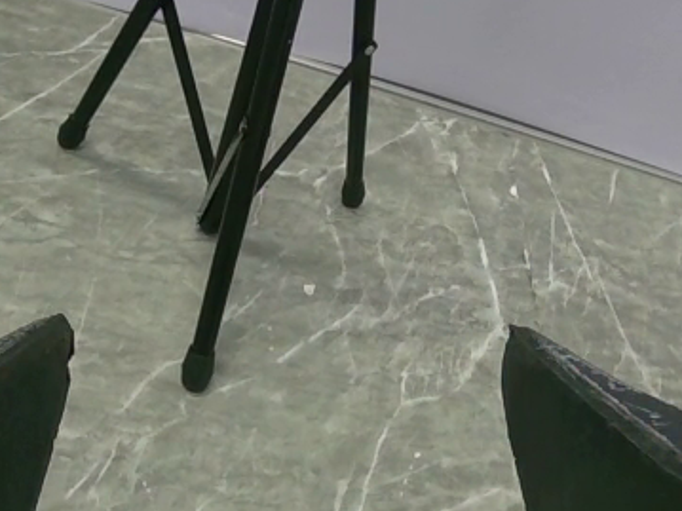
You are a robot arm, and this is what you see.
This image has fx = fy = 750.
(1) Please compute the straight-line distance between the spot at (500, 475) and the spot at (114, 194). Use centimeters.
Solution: 32.0cm.
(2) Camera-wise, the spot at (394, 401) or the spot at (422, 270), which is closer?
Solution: The spot at (394, 401).
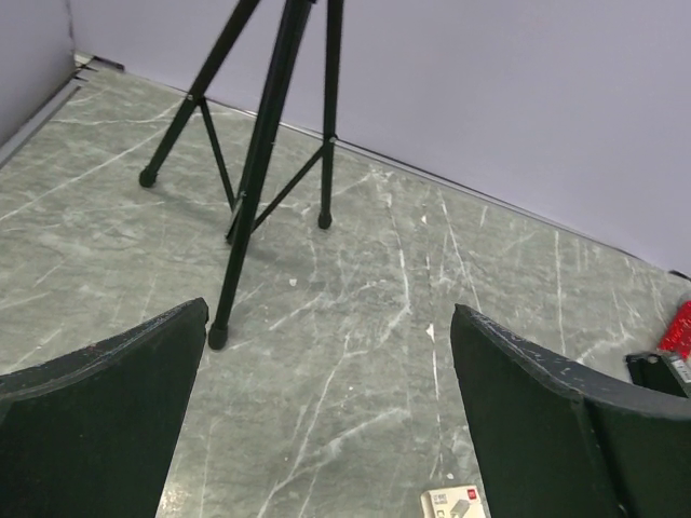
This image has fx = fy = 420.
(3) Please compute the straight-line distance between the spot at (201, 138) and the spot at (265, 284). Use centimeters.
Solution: 24.3cm.
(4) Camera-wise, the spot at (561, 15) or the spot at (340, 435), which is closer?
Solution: The spot at (340, 435).
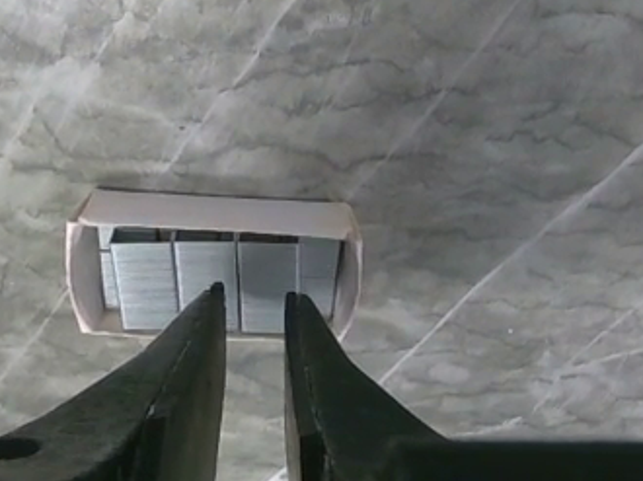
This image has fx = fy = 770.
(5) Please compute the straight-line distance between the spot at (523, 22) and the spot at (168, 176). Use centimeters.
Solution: 7.6cm.
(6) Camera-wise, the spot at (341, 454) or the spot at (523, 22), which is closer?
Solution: The spot at (341, 454).
